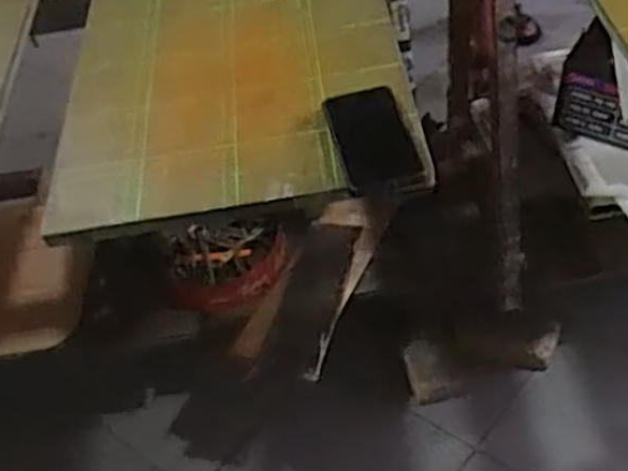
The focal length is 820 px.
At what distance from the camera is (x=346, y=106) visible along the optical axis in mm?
876

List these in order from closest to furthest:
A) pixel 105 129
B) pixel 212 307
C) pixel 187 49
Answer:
1. pixel 105 129
2. pixel 187 49
3. pixel 212 307

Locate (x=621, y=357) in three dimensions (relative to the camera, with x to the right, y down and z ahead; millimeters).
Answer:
(628, 250, 1643)

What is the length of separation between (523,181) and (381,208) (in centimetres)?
29.1

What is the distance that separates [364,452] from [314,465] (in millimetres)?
103

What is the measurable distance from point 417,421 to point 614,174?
614 millimetres

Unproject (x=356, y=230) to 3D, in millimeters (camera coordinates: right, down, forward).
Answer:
(88, -10, 1649)

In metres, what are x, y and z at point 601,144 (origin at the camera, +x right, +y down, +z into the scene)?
(0.541, -0.171, 1.520)

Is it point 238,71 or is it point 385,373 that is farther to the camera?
point 385,373

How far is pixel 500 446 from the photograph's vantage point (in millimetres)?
1595

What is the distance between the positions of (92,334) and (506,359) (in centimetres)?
83.7

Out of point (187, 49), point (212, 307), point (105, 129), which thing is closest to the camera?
point (105, 129)

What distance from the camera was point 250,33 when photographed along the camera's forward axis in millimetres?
1056

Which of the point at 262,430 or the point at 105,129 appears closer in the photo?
the point at 105,129

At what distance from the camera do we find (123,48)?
1.01 meters

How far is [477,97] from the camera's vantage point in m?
1.89

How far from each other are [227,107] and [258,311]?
66.4 cm

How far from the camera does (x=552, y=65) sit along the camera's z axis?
1.69 metres

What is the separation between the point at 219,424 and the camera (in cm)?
164.5

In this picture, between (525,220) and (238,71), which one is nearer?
(238,71)

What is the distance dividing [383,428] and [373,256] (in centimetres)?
34.2

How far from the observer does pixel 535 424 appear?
1.63 m

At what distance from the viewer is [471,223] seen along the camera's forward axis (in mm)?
1688
